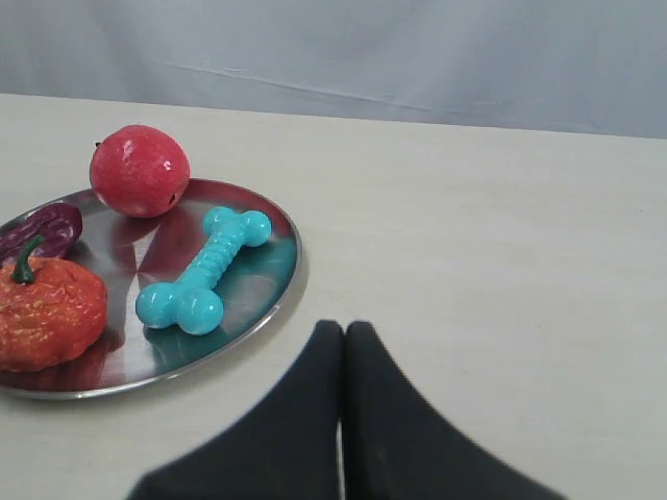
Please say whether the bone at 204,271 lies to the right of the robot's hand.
No.
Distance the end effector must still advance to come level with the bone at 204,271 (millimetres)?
Moving straight along its axis, the tool tip reaches the level of the bone at 204,271 after 248 millimetres.
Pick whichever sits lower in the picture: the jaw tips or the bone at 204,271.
In the picture, the jaw tips appear lower than the bone at 204,271.
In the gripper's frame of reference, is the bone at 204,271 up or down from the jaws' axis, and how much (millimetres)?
The up/down move of the end effector in its own frame that lines it up with the bone at 204,271 is 90 millimetres down.
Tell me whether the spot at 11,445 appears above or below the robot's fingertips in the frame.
In the frame, the spot at 11,445 is below the robot's fingertips.
